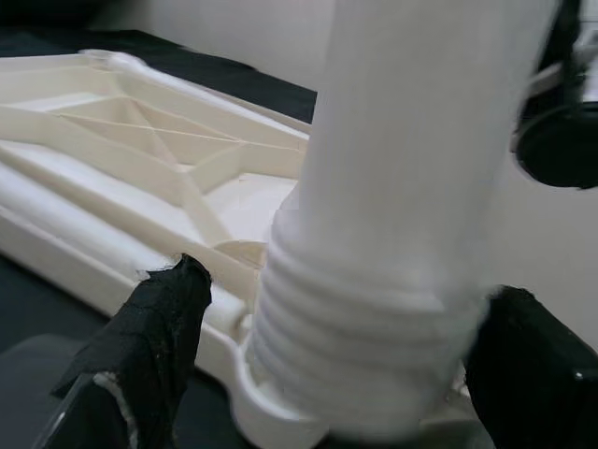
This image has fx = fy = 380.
Does the spot at pixel x=146, y=242 fall at a range of less than 17 cm from the camera? no
Depth of the spot at pixel x=146, y=250 from the viewer? about 24.2 cm
Distance of the spot at pixel x=121, y=392 from the lens? about 5.9 cm
